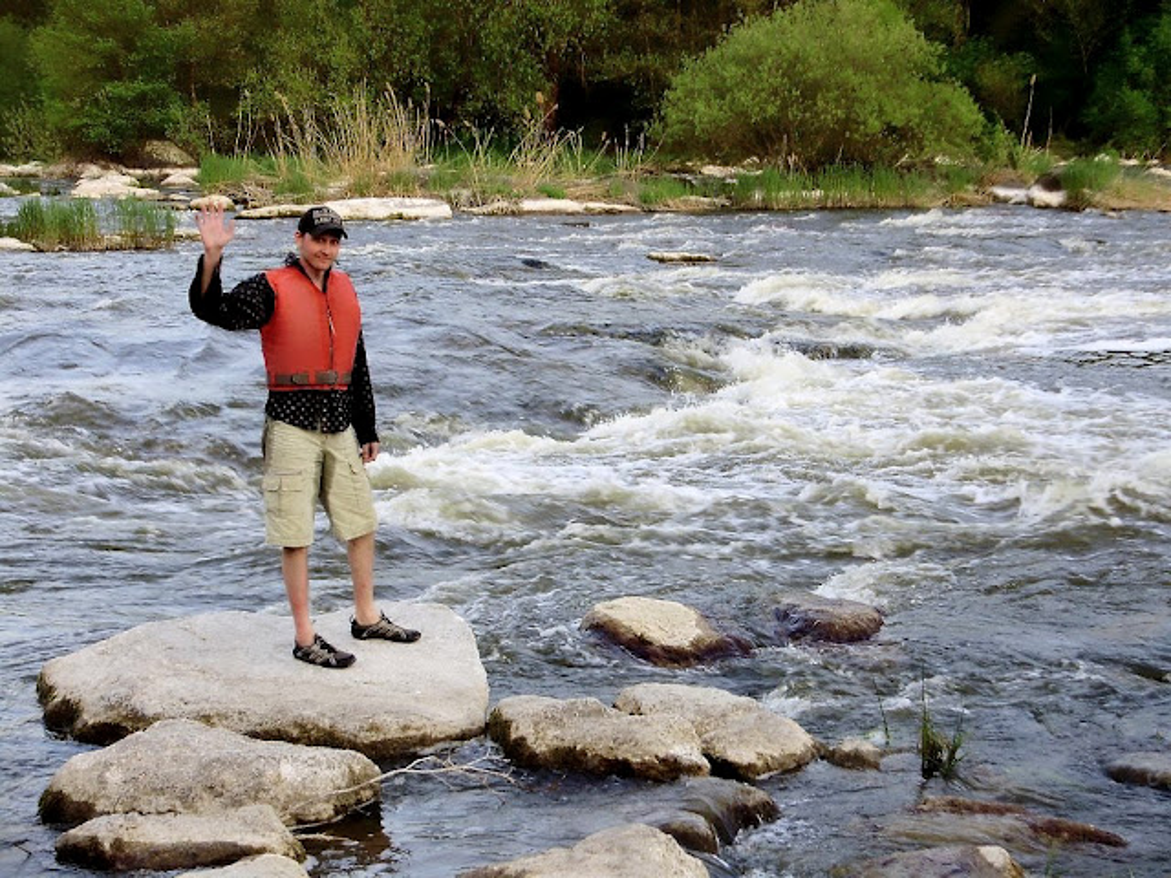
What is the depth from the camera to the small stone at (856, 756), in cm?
485.5
